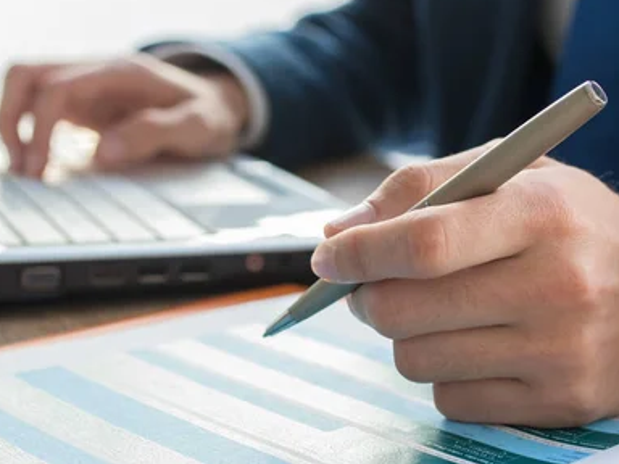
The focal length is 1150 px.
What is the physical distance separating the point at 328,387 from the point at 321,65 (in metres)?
0.69

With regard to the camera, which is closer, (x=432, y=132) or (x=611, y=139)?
(x=611, y=139)

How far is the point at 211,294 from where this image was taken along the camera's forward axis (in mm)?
677

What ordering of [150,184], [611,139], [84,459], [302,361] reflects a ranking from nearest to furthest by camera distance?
1. [84,459]
2. [302,361]
3. [150,184]
4. [611,139]

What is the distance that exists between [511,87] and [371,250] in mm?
705

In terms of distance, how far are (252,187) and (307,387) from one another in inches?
12.9

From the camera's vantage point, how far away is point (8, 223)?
699mm

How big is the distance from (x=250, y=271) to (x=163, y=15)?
2.25m

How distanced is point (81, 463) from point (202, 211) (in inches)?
12.9

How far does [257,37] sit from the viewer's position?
1.14m

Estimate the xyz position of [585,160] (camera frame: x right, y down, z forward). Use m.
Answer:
(0.24, -0.06, 1.01)

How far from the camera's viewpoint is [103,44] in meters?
2.87

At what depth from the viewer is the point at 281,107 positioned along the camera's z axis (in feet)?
3.51

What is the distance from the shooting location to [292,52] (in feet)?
3.79

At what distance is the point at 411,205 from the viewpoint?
504 millimetres

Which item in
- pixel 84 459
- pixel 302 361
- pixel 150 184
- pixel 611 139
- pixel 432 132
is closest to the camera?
pixel 84 459

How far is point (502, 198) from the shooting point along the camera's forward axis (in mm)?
467

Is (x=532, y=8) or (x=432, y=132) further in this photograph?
(x=432, y=132)

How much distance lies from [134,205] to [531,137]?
366mm

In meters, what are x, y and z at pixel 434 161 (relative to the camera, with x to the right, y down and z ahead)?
(0.06, -0.03, 0.52)

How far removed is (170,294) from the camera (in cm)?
67

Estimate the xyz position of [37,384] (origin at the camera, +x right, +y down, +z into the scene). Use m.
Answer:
(-0.12, 0.07, 0.52)

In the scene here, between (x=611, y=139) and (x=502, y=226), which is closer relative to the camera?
(x=502, y=226)
